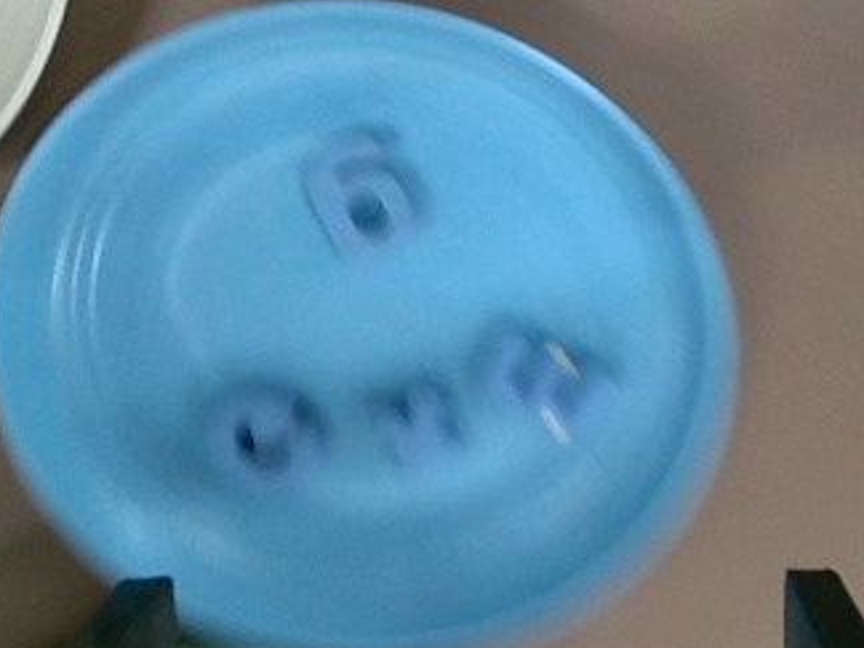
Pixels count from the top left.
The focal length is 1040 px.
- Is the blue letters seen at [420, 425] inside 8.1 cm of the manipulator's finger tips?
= No
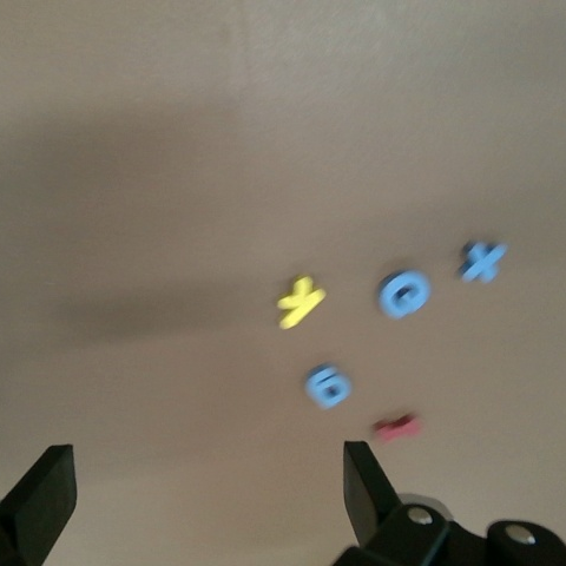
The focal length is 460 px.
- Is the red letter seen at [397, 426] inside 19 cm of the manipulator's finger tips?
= No
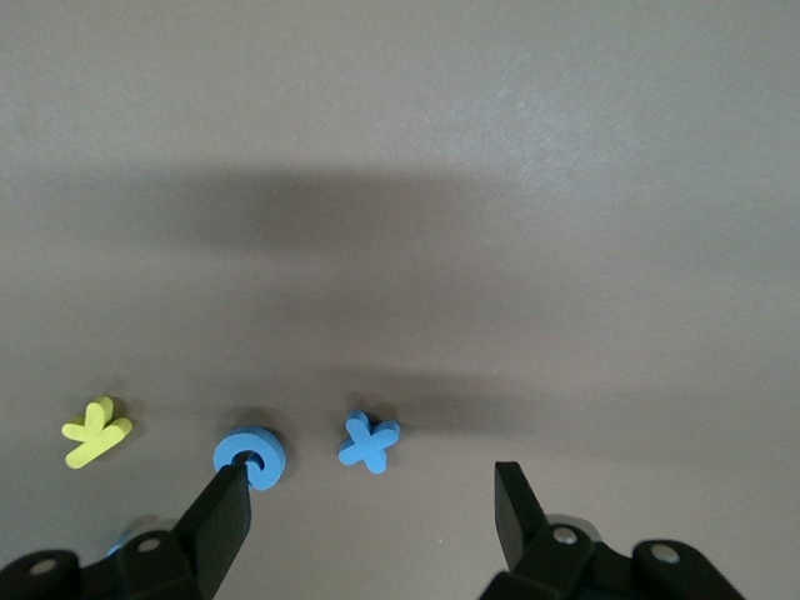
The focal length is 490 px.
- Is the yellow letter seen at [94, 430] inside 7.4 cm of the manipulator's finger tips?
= No
